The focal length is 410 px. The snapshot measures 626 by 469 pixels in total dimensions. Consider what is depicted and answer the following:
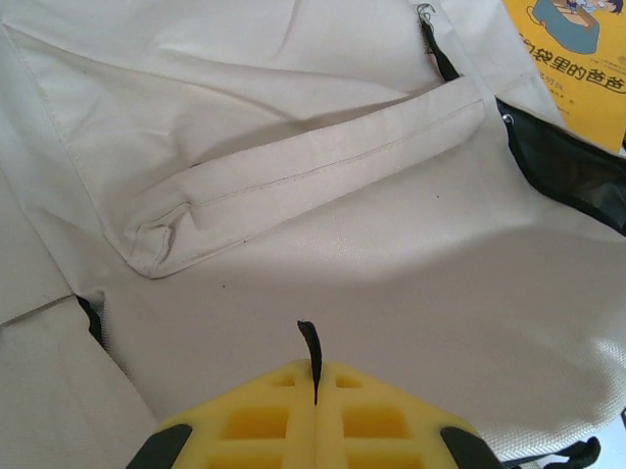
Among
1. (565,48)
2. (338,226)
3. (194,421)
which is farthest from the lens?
(565,48)

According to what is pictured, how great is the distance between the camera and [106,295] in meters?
0.189

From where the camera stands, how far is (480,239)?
0.814 ft

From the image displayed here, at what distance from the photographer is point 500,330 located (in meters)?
0.214

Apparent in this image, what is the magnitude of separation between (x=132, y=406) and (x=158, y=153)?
0.398 feet

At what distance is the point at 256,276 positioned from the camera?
207 mm

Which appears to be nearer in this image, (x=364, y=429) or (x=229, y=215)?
(x=364, y=429)

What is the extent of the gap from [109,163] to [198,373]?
11.3 centimetres

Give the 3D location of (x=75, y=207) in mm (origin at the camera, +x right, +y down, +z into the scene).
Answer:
(-116, -13, 195)

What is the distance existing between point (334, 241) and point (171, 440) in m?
0.164

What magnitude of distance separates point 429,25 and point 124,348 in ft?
0.865

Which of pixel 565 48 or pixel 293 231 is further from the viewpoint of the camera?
pixel 565 48

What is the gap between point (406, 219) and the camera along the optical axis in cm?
23.4

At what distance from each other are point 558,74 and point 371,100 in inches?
7.27

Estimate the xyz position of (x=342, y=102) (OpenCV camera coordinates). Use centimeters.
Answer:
(1.7, -7.6, 23.3)

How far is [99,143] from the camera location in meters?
0.204

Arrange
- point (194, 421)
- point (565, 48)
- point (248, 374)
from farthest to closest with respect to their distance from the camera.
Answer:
1. point (565, 48)
2. point (248, 374)
3. point (194, 421)

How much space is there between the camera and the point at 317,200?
216 mm

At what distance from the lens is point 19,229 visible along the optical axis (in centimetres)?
18.8

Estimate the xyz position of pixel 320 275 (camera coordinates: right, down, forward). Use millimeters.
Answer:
(4, 22, 215)

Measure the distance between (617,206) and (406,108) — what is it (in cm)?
15.7

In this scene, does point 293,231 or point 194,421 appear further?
point 293,231

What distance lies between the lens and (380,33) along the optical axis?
0.822 feet
